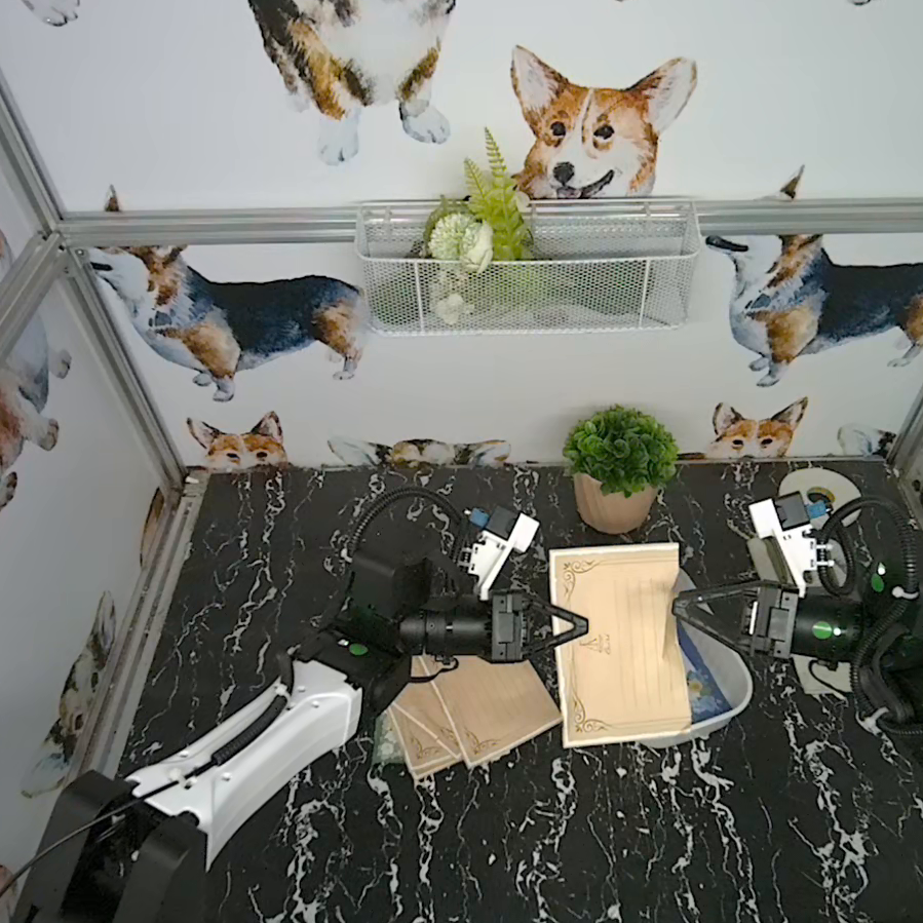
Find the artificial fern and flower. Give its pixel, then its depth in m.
(463, 239), 0.837 m
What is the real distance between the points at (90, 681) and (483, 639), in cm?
64.2
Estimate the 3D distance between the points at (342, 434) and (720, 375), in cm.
59.3
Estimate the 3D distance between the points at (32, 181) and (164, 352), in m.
0.271
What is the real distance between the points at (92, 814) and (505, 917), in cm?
50.6
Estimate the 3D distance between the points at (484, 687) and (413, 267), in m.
0.509
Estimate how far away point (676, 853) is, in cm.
85.8
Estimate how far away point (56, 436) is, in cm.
94.6
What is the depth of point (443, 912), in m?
0.820
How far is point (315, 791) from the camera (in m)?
0.902
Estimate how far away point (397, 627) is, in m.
0.643
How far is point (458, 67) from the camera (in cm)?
83.1
